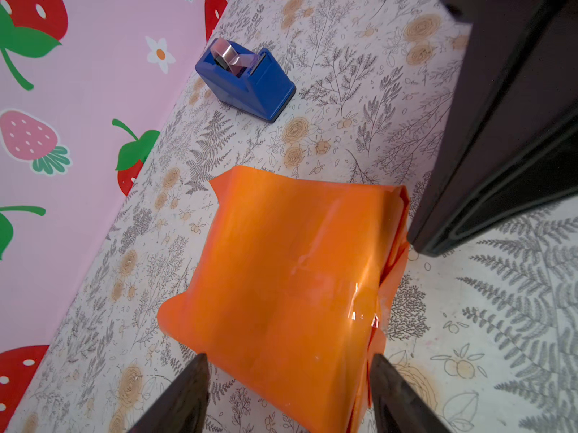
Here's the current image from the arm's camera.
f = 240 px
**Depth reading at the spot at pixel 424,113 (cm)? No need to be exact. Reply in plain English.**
25 cm from the camera.

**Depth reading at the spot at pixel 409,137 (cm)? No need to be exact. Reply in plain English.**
25 cm from the camera.

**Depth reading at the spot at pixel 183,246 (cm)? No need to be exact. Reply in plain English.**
35 cm from the camera.

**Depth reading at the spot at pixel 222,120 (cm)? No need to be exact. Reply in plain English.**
42 cm from the camera.

